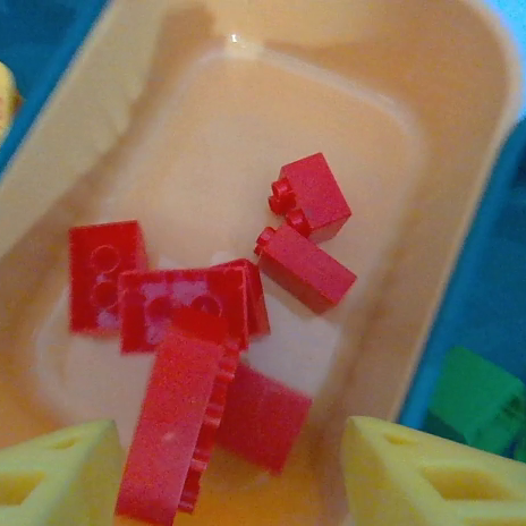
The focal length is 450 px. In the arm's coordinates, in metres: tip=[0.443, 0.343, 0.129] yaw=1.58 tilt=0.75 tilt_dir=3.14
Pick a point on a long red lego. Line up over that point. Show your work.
Long red lego: pixel (177, 425)
Spot straight below the gripper: (227, 425)
Gap right in the image ≈ -0.016 m
Gap up in the image ≈ 0.001 m
Image right, in the arm's axes = (cos(yaw), sin(yaw)) = (cos(1.58), sin(1.58)) = (-0.009, 1.000)
Image up, in the arm's axes = (-sin(yaw), cos(yaw)) = (-1.000, -0.009)
Move = gap right · image right + gap up · image up = -0.016 · (-0.009, 1.000) + 0.001 · (-1.000, -0.009) = (-0.001, -0.016) m
Goal = tip + move = (0.443, 0.343) + (-0.001, -0.016) = (0.442, 0.327) m
Distance to move = √((-0.001)² + (-0.016)²) = 0.016 m
Lined up before moving (within 0.02 m)? 0.016 < 0.02, so yes
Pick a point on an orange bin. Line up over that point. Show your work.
Orange bin: pixel (239, 125)
Spot straight below the gripper: (227, 425)
Gap right in the image ≈ 0.008 m
Gap up in the image ≈ 0.147 m
Image right, in the arm's axes = (cos(yaw), sin(yaw)) = (cos(1.58), sin(1.58)) = (-0.009, 1.000)
Image up, in the arm's axes = (-sin(yaw), cos(yaw)) = (-1.000, -0.009)
Move = gap right · image right + gap up · image up = 0.008 · (-0.009, 1.000) + 0.147 · (-1.000, -0.009) = (-0.147, 0.007) m
Goal = tip + move = (0.443, 0.343) + (-0.147, 0.007) = (0.296, 0.350) m
Distance to move = √((-0.147)² + 0.007²) = 0.147 m
Lined up before moving (within 0.02 m)? 0.147 ≥ 0.02, so no
